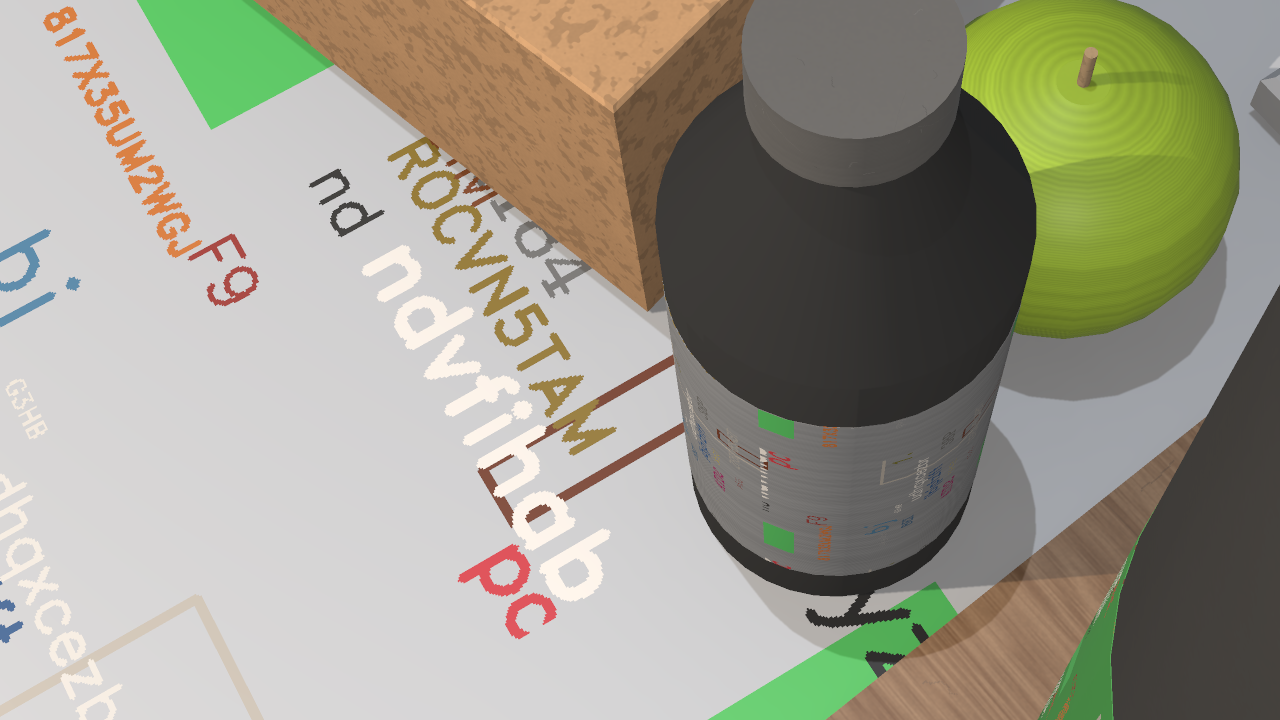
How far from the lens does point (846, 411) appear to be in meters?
0.286

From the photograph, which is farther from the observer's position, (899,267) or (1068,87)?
(1068,87)

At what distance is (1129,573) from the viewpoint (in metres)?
0.212

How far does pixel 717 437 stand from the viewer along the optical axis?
0.322 meters

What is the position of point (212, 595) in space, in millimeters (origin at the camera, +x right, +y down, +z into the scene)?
(-91, 50, 390)

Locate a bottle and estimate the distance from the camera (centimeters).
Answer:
(842, 290), 26.6 centimeters

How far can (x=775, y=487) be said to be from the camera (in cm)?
32.5

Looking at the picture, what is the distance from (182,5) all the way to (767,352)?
0.236 m

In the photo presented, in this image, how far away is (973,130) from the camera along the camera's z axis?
26.9 cm

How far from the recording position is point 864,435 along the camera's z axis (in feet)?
0.968

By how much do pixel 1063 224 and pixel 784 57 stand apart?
12.1cm

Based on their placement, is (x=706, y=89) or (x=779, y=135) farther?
(x=706, y=89)

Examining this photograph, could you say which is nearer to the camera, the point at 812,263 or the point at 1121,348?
the point at 812,263

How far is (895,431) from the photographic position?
296mm

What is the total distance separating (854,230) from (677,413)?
144 mm

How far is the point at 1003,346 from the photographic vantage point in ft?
0.975

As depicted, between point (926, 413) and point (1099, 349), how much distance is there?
117 mm

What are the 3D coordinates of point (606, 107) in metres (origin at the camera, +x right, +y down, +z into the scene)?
(-0.006, -0.046, 0.331)
